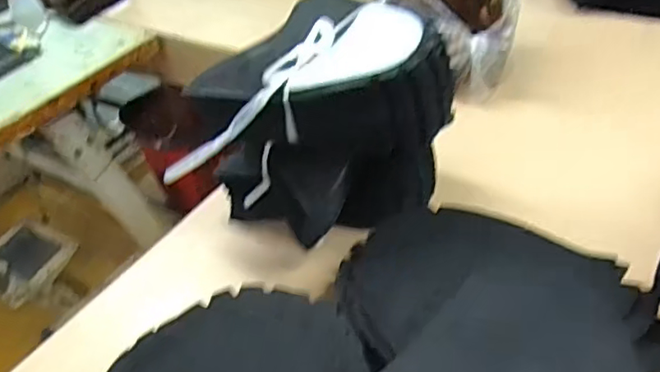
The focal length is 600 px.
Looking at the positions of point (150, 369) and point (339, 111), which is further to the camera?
point (339, 111)

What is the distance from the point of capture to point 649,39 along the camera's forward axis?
1.03m

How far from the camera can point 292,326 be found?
52.8 centimetres

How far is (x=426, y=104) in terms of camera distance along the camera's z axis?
23.90 inches

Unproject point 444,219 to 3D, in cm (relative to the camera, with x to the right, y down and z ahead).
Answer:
(12.8, 3.7, 66.9)

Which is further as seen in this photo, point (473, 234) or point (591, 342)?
point (473, 234)

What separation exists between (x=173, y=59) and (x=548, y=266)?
3.194ft

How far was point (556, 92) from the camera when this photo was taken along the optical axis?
89.3 cm

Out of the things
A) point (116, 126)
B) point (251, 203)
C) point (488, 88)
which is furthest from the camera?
point (116, 126)

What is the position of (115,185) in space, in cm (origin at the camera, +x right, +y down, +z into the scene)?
(-52.9, -0.1, 145.8)

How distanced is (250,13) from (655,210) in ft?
3.27

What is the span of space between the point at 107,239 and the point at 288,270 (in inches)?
61.16

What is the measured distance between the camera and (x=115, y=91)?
172.5cm

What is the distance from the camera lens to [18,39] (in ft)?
4.00

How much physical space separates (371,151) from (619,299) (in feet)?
0.93

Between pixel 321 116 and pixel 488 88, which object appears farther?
pixel 488 88

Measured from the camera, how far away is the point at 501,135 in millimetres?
811

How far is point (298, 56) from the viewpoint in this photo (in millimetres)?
609

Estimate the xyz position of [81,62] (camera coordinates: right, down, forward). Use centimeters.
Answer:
(-50.1, -25.0, 119.1)

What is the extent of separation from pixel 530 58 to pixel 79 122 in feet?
3.04

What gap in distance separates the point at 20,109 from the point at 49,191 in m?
0.85

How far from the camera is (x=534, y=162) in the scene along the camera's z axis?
2.505 ft

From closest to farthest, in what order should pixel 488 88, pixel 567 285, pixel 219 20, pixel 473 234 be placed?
pixel 567 285
pixel 473 234
pixel 488 88
pixel 219 20
